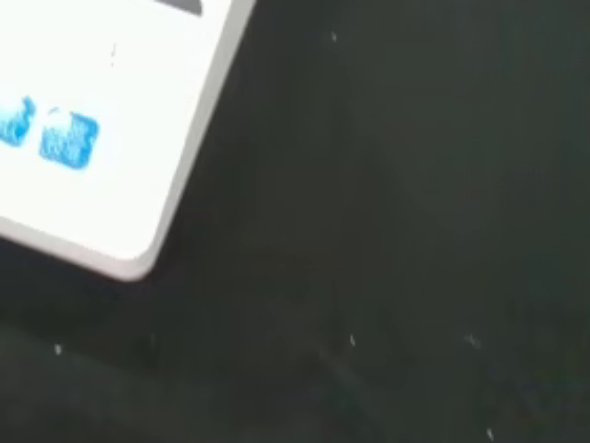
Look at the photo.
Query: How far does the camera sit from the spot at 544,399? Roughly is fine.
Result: 0.33 m
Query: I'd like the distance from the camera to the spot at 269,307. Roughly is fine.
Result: 0.33 m
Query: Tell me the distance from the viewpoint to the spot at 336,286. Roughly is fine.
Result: 0.34 m
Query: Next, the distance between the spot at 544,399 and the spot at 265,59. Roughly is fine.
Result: 0.12 m
